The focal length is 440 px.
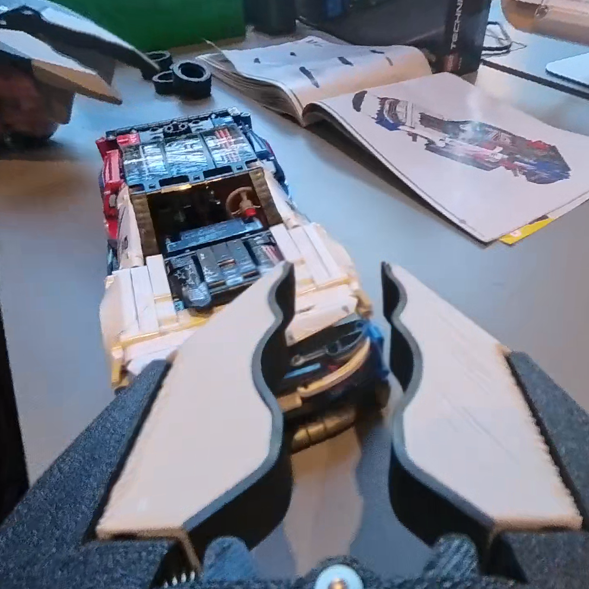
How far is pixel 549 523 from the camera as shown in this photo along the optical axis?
2.28 inches

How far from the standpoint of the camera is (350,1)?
2.102 feet

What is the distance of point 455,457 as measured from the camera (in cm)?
6.9

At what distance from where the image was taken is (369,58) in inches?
20.20

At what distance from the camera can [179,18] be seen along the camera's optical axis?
2.270 feet

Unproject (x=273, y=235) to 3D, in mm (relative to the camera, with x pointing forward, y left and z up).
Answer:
(245, 8, 31)

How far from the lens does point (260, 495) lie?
0.069m

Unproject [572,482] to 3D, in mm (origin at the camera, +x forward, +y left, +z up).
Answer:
(63, -44, -30)

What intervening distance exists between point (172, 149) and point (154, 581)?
0.857 feet

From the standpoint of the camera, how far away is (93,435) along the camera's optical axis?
8.0 cm

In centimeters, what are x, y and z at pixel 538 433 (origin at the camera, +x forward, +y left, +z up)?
(7.2, -4.4, -2.5)

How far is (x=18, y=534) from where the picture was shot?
0.065 metres

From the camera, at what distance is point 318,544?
168mm
